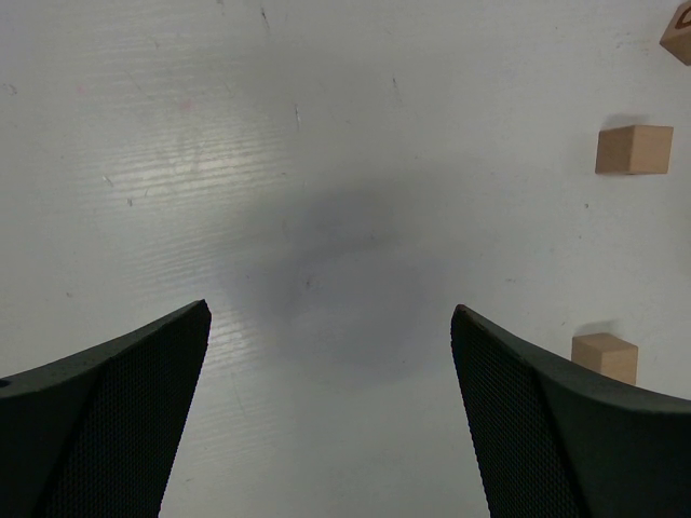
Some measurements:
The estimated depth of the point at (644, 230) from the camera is twelve inches.
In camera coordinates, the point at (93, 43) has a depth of nine inches.
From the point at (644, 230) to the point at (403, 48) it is nine inches.
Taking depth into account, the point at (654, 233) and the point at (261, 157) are twelve inches apart.
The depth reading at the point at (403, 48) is ten inches.
